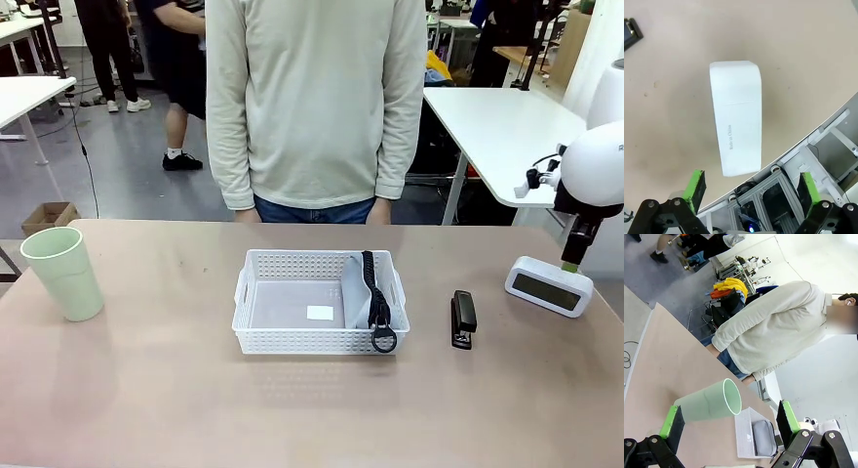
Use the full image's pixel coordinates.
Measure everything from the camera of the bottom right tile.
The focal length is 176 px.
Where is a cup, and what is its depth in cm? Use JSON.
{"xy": [709, 402], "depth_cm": 38.1}
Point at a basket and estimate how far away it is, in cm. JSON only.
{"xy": [748, 434], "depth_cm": 64.8}
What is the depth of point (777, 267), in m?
5.103
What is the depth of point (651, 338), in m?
0.461
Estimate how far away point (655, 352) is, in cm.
45.4
